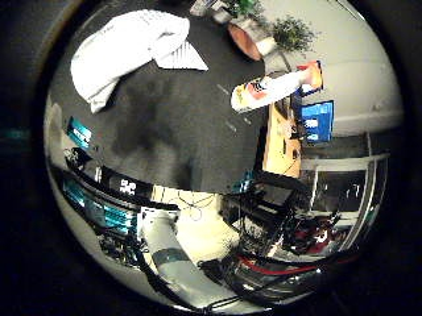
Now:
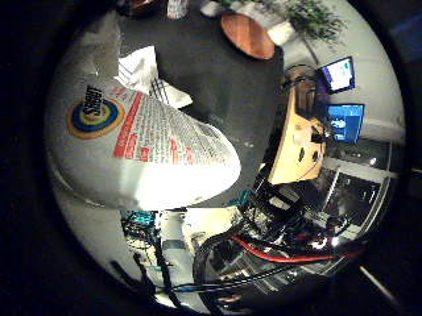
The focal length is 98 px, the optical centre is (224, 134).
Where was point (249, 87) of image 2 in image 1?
[245, 76]
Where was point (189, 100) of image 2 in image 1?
[205, 66]
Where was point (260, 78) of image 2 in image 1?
[251, 73]
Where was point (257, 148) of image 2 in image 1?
[254, 127]
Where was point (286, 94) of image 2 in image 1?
hidden
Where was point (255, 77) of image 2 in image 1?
[248, 71]
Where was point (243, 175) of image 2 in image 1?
[245, 152]
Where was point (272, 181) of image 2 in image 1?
[266, 167]
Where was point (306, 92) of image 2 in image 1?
hidden
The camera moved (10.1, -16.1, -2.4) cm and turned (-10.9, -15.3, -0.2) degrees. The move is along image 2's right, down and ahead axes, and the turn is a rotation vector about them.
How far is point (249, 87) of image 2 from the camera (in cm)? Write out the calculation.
Match in image 1: (245, 76)
Lens distortion: too large to triangulate
Estimated depth ≈ 33.7 cm
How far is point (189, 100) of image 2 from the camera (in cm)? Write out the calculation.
Match in image 1: (205, 66)
Lens distortion: too large to triangulate
Estimated depth ≈ 24.6 cm
